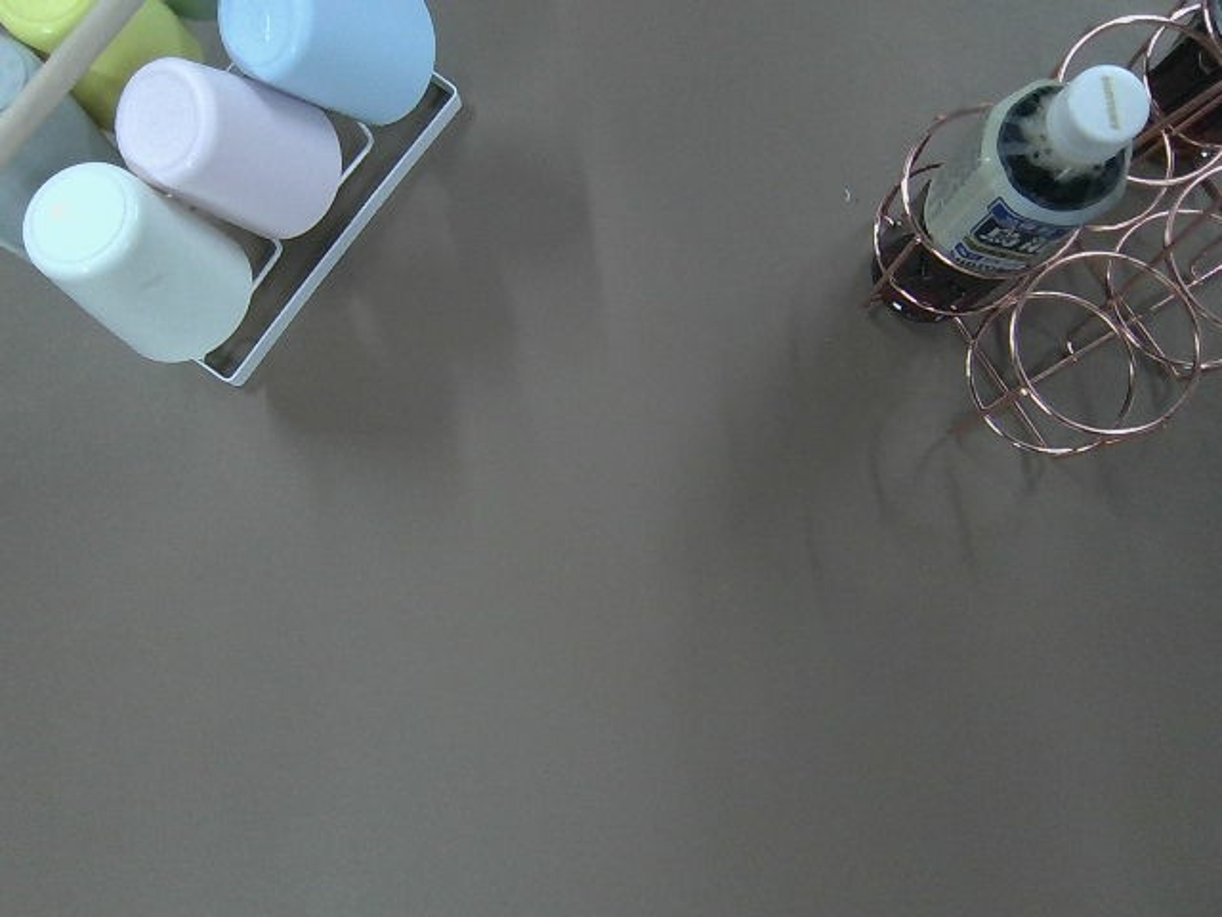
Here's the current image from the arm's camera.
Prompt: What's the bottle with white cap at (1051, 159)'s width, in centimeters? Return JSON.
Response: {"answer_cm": 6}

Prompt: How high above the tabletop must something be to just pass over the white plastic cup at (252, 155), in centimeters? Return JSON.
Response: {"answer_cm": 16}

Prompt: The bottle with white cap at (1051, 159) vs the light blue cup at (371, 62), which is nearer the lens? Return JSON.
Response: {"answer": "bottle with white cap"}

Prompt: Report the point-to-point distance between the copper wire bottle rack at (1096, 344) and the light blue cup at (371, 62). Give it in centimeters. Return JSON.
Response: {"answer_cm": 43}

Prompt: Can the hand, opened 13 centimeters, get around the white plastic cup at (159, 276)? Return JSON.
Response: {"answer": true}

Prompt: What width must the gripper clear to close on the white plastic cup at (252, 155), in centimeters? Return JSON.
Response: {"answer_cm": 6}

